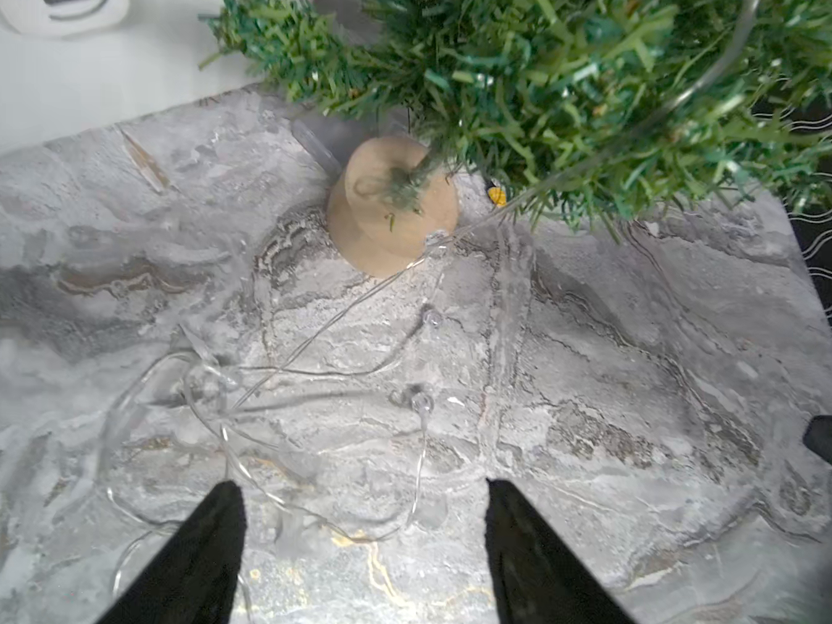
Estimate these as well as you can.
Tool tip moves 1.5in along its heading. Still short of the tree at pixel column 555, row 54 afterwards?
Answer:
Yes
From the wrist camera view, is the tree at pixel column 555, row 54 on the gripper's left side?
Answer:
No
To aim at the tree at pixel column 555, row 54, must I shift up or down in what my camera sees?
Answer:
up
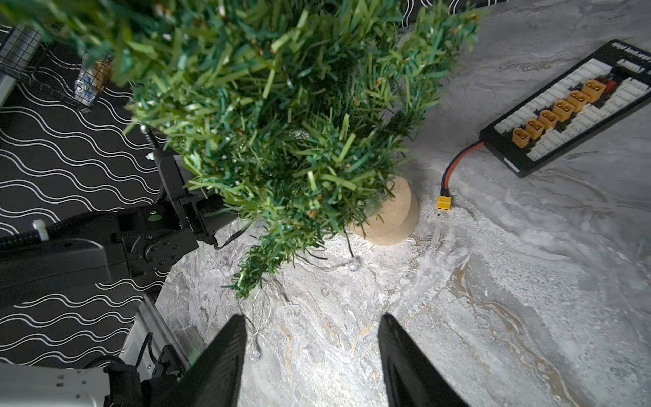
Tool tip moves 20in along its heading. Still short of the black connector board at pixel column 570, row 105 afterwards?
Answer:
No
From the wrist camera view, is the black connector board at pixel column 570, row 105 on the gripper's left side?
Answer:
No
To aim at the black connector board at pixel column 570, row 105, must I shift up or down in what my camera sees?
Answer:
up
